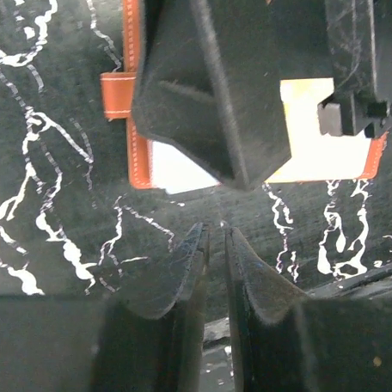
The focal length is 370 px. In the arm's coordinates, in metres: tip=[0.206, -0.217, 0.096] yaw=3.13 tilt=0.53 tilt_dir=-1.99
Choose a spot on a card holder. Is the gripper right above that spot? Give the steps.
Card holder: at (318, 146)
Where the gripper would land: (186, 168)
Error right in the image ≈ 0.078 m
Error up in the image ≈ 0.012 m
Image right, in the arm's axes = (cos(yaw), sin(yaw)) = (cos(3.13), sin(3.13)) = (-1.000, 0.012)
Image up, in the arm's axes = (-sin(yaw), cos(yaw)) = (-0.012, -1.000)
Move = error right * image right + error up * image up = 0.078 * (-1.000, 0.012) + 0.012 * (-0.012, -1.000) = (-0.078, -0.011) m
New position = tip + move = (0.206, -0.217) + (-0.078, -0.011) = (0.128, -0.228) m
Distance to move = sqrt((-0.078)^2 + (-0.011)^2) = 0.079 m
Lined up (within 0.02 m)? 0.079 >= 0.02, so no
